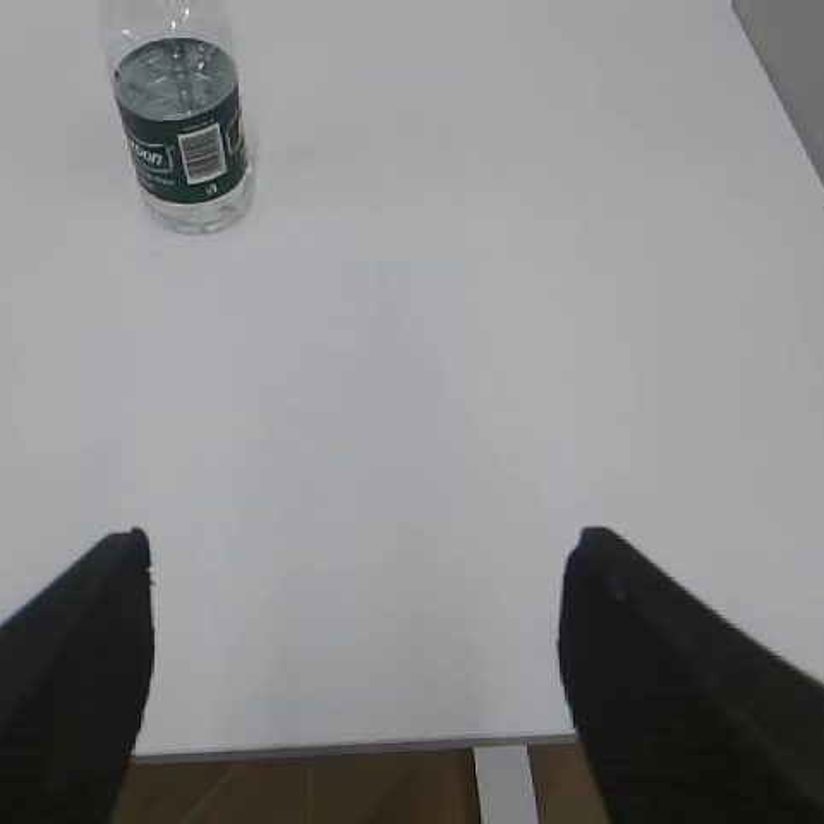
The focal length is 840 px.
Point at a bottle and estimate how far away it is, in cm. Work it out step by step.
Position in the image: (181, 129)
Endpoints: (120, 123), (240, 101)
Size in pixels = √((240 - 120)² + (123 - 101)²) = 122 px
Real size ≈ 5.7 cm
Depth = focal length × real size / size in pixels = 840 × 5.7 / 122 = 39.2 cm
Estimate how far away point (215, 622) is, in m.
0.335
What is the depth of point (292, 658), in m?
0.327
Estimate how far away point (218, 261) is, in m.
0.446
